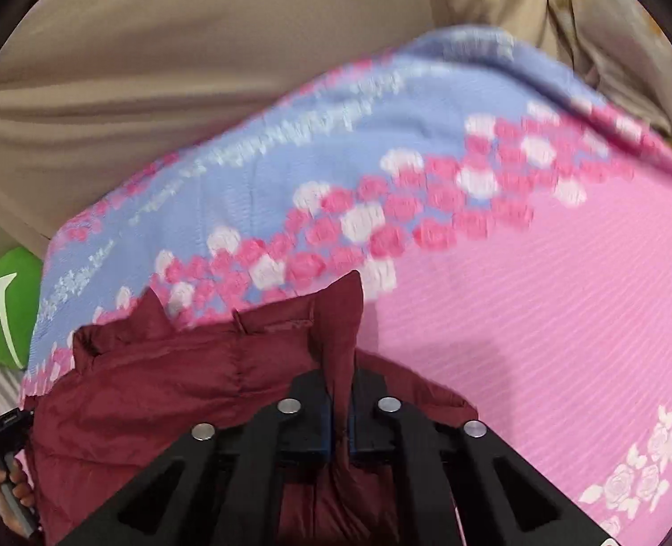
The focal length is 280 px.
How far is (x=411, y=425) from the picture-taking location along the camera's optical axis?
0.218 feet

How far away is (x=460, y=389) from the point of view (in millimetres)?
116

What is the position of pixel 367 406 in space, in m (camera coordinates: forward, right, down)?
(0.080, 0.010, 0.043)

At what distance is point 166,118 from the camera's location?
0.324 meters

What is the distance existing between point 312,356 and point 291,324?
0.028 meters

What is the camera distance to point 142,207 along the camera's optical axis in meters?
0.346

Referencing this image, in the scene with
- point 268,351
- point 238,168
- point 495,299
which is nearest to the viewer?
point 495,299

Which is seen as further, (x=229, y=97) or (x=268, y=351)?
(x=229, y=97)

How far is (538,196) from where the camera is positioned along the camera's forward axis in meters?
0.161

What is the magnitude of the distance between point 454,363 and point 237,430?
107 millimetres

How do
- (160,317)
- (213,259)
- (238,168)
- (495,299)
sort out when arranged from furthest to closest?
1. (238,168)
2. (213,259)
3. (160,317)
4. (495,299)

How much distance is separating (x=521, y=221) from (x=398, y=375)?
13.7 centimetres

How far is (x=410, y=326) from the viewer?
0.478 feet

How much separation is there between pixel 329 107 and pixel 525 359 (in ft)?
1.127

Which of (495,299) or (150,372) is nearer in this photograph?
(495,299)

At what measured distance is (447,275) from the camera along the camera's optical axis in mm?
155

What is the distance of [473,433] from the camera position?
0.060m

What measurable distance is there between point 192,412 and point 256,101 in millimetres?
427

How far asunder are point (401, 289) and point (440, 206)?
7.5cm

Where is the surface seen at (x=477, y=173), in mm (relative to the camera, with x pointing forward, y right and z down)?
(190, 115, -82)

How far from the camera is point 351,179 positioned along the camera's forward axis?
231 mm

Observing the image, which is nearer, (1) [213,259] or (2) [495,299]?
(2) [495,299]

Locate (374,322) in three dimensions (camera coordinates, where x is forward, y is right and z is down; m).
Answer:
(0.155, 0.023, 0.028)
